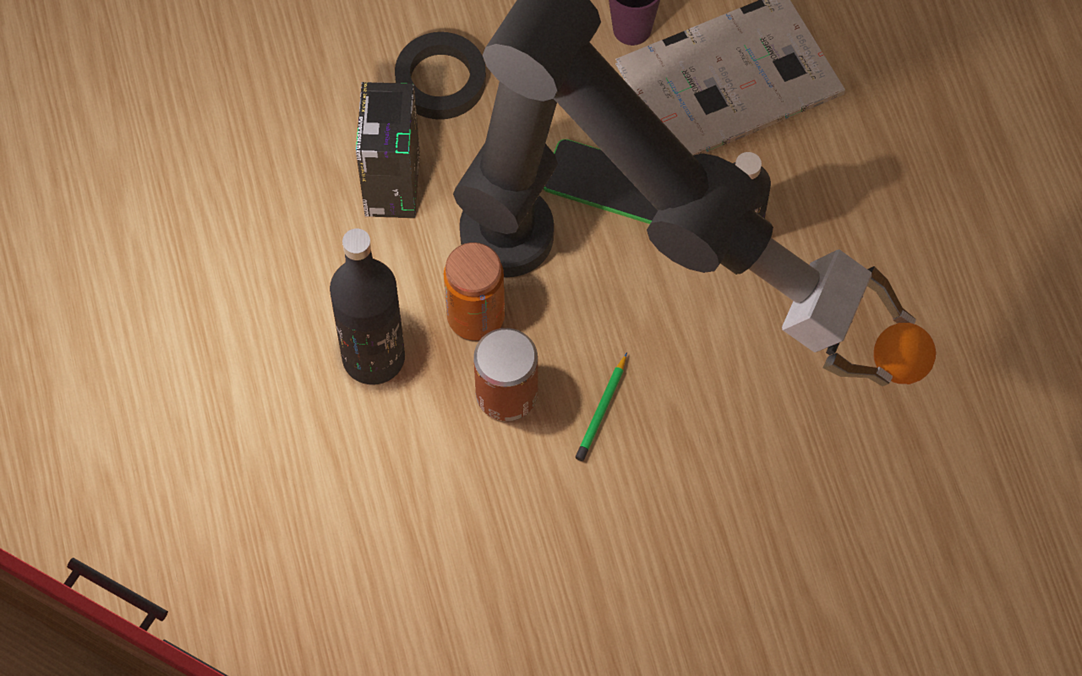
The distance from the camera to the box is 2.79 m.
The jar is approximately 0.07 m in width.
The distance between the camera and the marker comes out to 2.82 m.
